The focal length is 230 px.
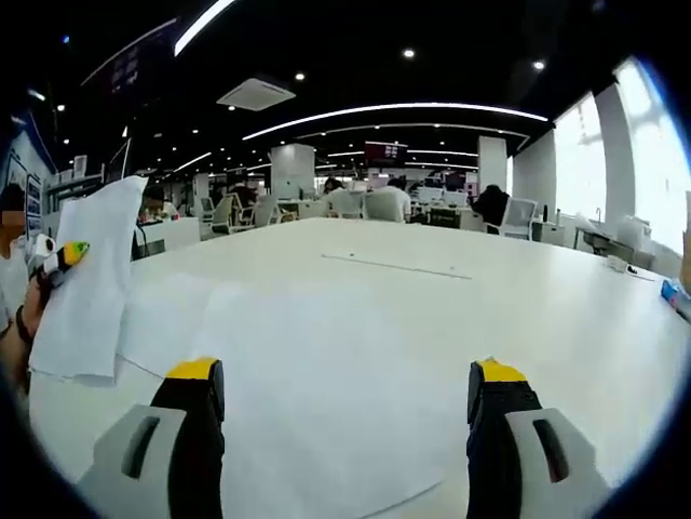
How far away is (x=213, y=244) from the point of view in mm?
577

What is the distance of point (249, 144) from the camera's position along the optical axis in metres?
4.595

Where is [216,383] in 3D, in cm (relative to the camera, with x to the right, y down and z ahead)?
(-5.9, 5.6, 8.2)

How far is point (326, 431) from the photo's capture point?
105 mm

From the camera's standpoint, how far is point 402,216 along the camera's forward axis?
2.233m

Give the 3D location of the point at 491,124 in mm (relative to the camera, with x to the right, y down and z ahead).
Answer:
(3213, -3023, 3543)

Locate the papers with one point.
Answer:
[91, 281]

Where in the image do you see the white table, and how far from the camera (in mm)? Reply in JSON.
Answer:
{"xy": [431, 314], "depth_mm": 235}

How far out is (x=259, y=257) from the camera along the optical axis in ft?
1.454

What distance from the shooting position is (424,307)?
0.250m

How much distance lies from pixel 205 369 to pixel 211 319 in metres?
0.153

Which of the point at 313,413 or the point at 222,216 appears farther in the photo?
the point at 222,216

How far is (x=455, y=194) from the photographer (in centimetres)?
319.5

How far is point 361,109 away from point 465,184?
2999mm

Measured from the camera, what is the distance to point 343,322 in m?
0.224

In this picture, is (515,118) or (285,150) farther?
(285,150)

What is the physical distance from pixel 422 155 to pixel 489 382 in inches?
229.19

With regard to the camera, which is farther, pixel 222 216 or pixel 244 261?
pixel 222 216

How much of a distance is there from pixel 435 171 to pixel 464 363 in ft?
18.677
